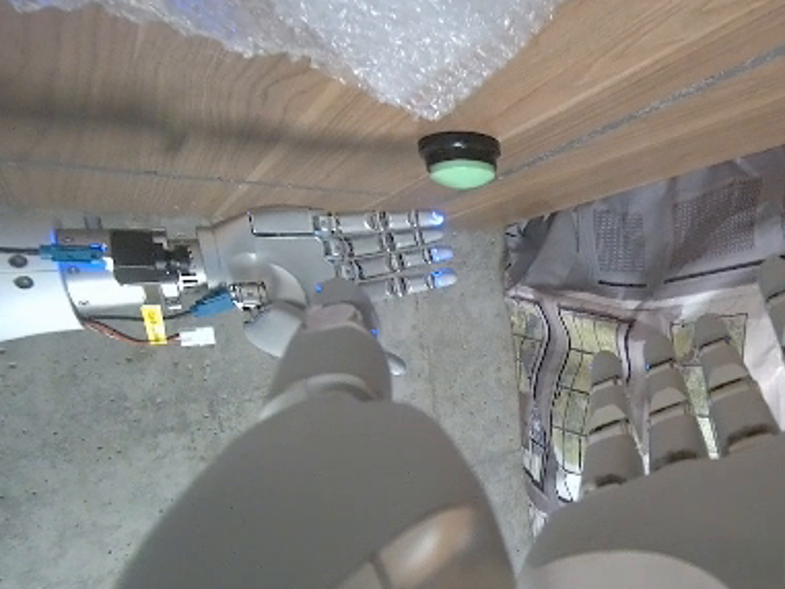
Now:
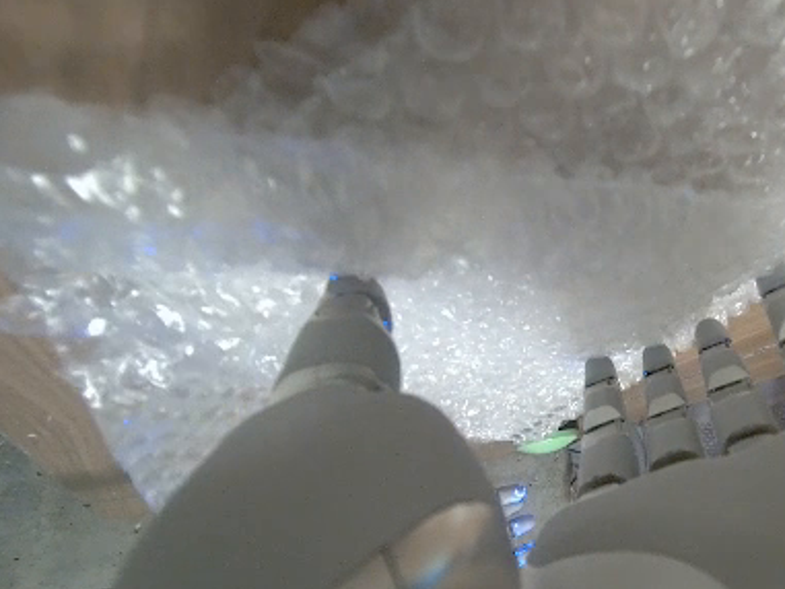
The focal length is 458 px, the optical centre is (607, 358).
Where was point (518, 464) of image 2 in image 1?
[454, 240]
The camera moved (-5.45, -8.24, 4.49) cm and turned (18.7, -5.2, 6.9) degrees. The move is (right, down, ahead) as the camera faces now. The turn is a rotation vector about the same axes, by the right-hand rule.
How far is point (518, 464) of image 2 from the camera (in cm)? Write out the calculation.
Match in image 1: (454, 240)
Lens distortion: small, but non-square pixels can throw off triangulation
Depth by eye ≈ 107.1 cm
